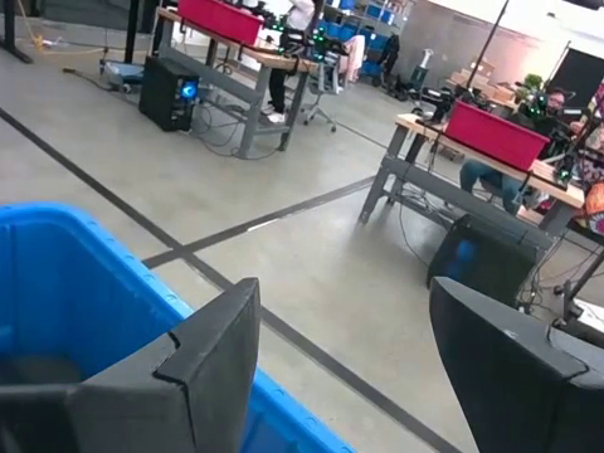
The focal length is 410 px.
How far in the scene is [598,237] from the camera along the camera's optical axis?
11.912ft

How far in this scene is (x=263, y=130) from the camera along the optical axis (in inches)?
132.93

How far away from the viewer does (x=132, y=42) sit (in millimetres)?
4163

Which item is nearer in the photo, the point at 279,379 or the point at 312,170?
the point at 279,379

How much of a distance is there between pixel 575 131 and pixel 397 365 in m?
1.938

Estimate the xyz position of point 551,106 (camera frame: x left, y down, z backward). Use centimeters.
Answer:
(-150.8, -72.5, -239.7)

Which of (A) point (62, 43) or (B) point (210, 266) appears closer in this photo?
(B) point (210, 266)

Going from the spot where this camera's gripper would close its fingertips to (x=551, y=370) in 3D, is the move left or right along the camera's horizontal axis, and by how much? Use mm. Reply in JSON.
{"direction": "right", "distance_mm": 24}

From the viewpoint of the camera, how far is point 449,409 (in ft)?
5.658

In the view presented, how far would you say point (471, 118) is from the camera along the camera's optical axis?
2.357 metres

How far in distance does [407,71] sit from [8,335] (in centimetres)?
566.2

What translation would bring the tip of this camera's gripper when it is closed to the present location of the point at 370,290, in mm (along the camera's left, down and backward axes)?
(-371, 337, -2180)

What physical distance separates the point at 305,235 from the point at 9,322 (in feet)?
7.109

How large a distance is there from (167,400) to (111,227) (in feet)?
7.330

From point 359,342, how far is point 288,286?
461 millimetres

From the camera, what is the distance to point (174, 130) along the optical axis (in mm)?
3371

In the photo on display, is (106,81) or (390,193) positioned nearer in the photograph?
(390,193)

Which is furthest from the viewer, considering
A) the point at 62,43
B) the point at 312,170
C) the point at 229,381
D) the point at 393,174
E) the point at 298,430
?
the point at 62,43

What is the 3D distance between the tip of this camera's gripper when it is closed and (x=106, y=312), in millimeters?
369

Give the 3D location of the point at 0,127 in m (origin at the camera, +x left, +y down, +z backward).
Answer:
(1.885, -0.618, -2.602)

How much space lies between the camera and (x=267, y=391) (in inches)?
12.25

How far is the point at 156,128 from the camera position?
332.9 cm

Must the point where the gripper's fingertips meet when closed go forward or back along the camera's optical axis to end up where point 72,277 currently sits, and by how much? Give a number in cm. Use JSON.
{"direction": "forward", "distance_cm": 31.7}

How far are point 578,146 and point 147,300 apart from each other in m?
2.967

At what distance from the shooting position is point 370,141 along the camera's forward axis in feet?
15.899

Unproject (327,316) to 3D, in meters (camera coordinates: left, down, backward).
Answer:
(-0.127, 0.438, -2.005)

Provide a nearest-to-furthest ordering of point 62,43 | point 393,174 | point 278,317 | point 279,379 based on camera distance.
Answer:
point 279,379 < point 278,317 < point 393,174 < point 62,43
